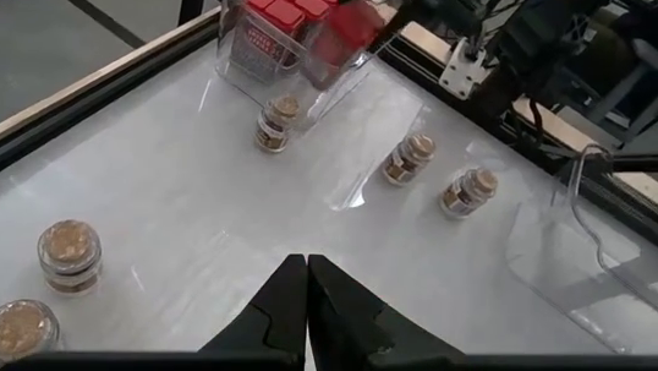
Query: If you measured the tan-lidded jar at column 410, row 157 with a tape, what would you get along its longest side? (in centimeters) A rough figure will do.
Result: 7 centimetres
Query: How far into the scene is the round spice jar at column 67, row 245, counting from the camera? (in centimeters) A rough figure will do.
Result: 26 centimetres
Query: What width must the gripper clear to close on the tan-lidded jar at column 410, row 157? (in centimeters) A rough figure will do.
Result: 4 centimetres
